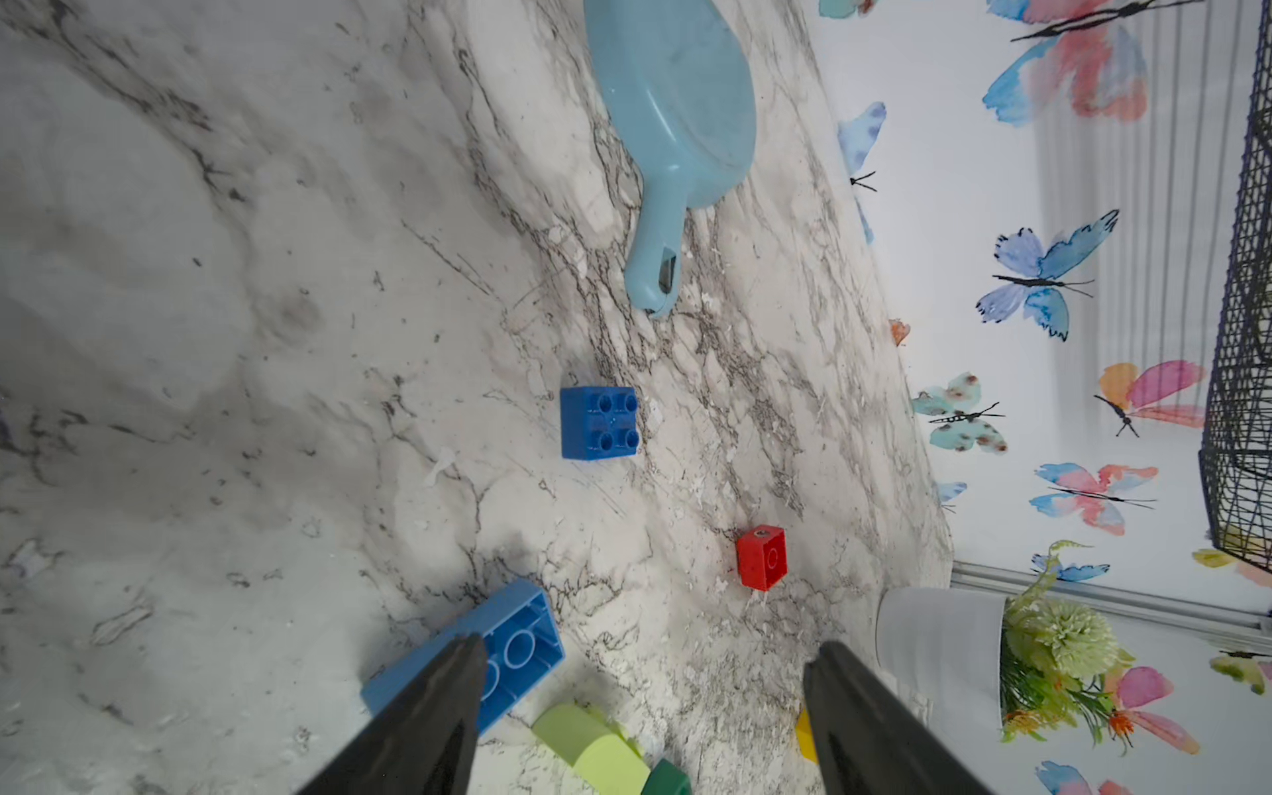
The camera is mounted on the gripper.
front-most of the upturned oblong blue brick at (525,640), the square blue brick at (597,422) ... the upturned oblong blue brick
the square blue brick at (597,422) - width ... 3.6 cm
